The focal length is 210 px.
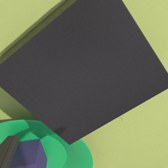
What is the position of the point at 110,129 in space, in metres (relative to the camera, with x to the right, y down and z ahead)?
(0.033, 0.056, 0.254)

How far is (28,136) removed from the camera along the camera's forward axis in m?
0.250

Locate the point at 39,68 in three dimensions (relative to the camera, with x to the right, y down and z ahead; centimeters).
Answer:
(-3.5, -1.2, 15.9)

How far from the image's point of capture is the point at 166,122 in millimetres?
251

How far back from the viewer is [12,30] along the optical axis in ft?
0.606

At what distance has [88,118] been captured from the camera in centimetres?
18.7

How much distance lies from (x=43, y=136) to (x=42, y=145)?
0.015 m

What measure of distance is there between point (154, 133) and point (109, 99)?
11.7cm

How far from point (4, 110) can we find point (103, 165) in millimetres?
157

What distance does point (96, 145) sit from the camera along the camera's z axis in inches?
10.55

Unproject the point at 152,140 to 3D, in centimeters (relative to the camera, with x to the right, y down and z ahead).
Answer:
(8.8, 7.2, 26.7)

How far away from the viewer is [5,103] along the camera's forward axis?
0.745ft

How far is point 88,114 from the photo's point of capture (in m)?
0.185

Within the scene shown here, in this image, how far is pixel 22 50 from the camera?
0.495 feet

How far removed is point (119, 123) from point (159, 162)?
9.9 cm

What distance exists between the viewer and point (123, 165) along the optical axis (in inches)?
11.49
